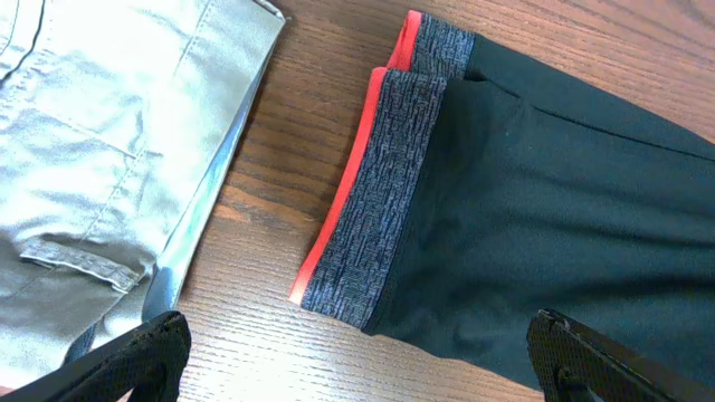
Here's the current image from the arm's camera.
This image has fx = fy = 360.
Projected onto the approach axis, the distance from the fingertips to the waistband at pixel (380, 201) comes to 0.135 m.
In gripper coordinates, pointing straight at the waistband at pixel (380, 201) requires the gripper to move down.
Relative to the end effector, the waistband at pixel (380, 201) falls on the right.
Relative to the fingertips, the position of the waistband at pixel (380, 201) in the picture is higher.
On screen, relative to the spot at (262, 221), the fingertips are lower.
